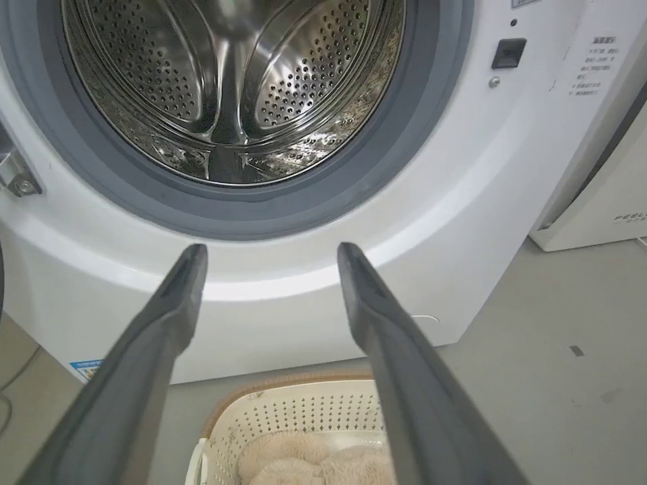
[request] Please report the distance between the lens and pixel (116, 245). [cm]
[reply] It's 31.6 cm away.
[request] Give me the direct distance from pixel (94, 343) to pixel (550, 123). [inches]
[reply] I'd say 21.8 in.
